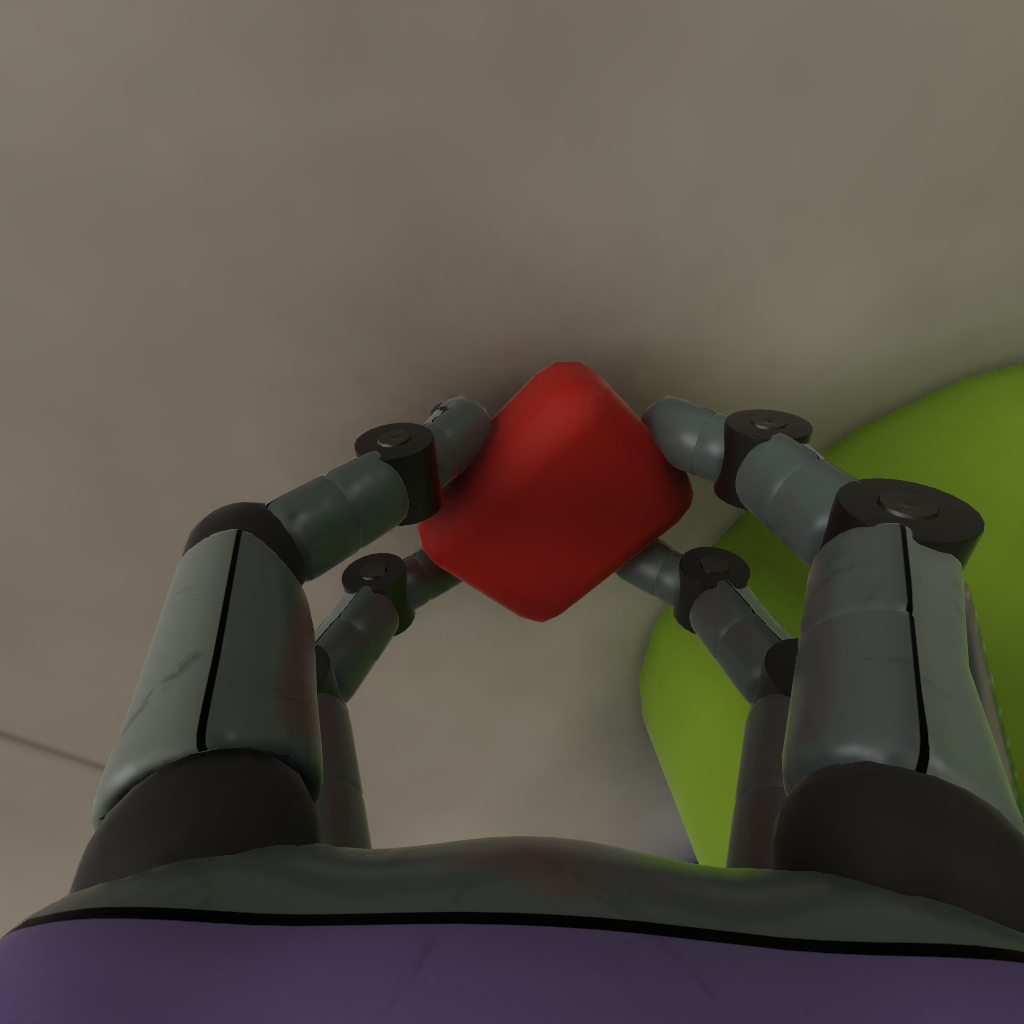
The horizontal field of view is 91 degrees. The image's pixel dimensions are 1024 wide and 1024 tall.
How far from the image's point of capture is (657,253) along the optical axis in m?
0.125

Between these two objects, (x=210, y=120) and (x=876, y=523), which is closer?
(x=876, y=523)

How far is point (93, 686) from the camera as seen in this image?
18.2 centimetres

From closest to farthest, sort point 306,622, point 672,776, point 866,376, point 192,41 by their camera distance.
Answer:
1. point 306,622
2. point 192,41
3. point 866,376
4. point 672,776

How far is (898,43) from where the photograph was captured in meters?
0.107

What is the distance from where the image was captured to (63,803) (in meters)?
0.219

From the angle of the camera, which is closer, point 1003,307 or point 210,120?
point 210,120

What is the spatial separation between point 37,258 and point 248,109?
0.056 m

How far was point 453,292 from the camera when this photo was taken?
123 millimetres

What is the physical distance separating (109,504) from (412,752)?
16.0 cm

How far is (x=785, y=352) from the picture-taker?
0.145 meters

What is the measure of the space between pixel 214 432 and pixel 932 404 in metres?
0.211

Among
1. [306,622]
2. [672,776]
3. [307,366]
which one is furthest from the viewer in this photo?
[672,776]

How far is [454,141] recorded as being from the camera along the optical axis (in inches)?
4.19

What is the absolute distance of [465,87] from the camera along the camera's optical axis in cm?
10.2

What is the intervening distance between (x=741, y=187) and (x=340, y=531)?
0.120 m

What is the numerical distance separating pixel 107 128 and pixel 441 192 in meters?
0.064

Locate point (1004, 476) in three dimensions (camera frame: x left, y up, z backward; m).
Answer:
(-0.127, 0.009, -0.130)

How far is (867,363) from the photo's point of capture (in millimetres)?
150

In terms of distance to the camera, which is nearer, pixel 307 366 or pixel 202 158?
pixel 202 158

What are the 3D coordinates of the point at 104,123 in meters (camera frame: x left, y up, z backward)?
(0.079, 0.075, -0.097)

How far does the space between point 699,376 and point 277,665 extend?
0.132m

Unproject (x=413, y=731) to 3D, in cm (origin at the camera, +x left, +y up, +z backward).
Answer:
(4.4, -9.7, -22.4)
